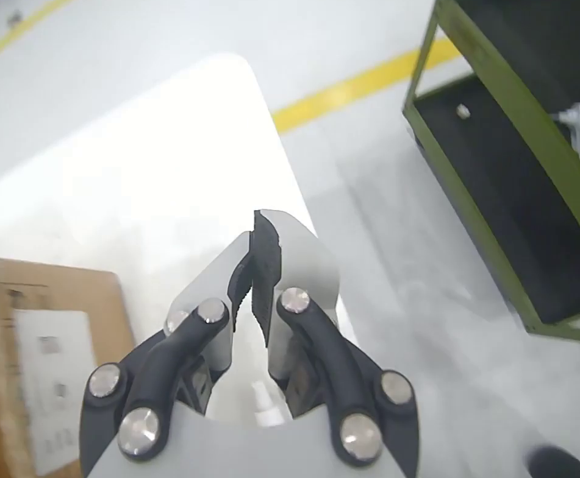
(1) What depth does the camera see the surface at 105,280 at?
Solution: approximately 330 mm
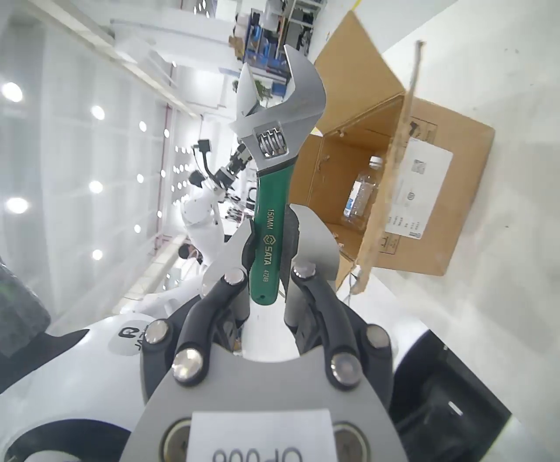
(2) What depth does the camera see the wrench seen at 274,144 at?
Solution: approximately 112 mm
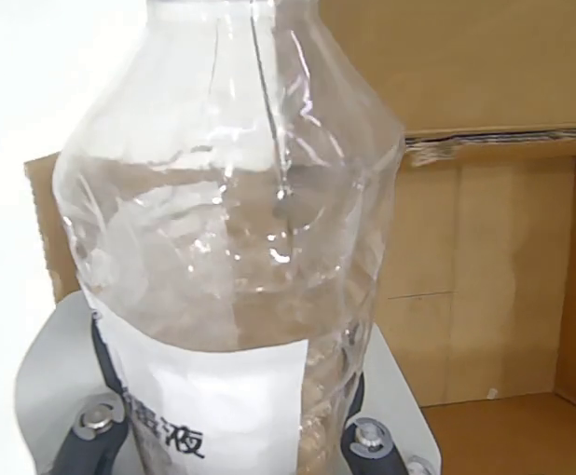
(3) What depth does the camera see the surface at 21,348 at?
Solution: approximately 346 mm
